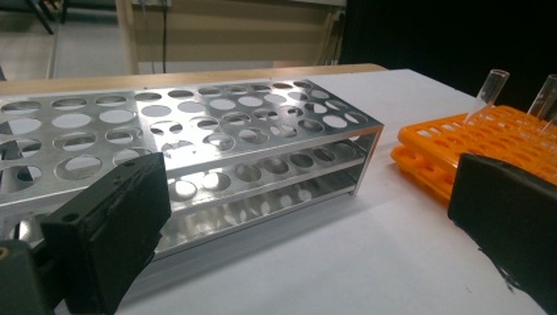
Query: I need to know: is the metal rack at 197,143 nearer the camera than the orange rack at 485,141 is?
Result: yep
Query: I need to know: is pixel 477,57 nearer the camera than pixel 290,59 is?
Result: yep
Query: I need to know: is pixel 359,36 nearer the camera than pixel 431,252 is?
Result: nope
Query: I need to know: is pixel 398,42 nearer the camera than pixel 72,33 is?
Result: yep
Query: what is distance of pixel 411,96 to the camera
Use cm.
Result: about 52.7 cm
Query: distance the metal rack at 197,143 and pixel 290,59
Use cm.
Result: about 183.5 cm
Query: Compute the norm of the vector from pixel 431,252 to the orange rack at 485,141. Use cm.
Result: about 14.9 cm
